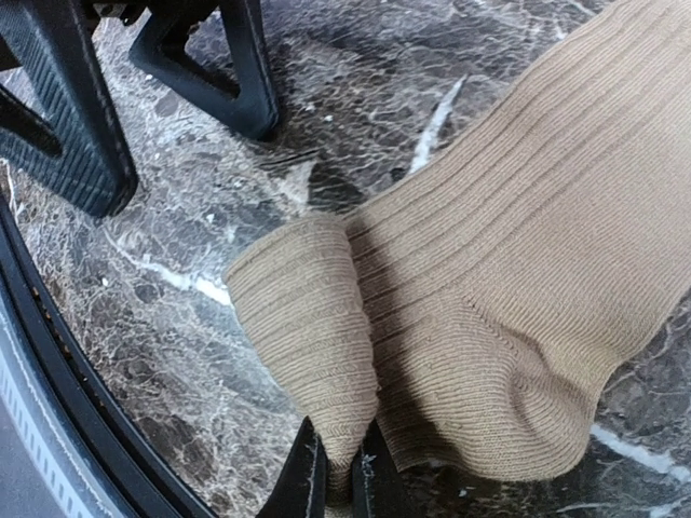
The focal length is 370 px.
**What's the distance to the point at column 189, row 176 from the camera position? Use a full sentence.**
The range from the camera to the point at column 189, row 176 is 136 millimetres.

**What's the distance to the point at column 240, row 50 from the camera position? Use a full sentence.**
The range from the camera to the point at column 240, row 50 is 105 millimetres.

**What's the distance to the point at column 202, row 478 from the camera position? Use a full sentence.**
The range from the camera to the point at column 202, row 478 is 121 millimetres.

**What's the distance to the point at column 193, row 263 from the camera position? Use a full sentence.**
The range from the camera to the point at column 193, row 263 is 130 millimetres.

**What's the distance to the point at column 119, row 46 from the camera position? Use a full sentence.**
The range from the camera to the point at column 119, row 46 is 176 millimetres.

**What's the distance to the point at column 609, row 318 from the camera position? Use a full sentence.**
The range from the camera to the point at column 609, row 318 is 74 millimetres.

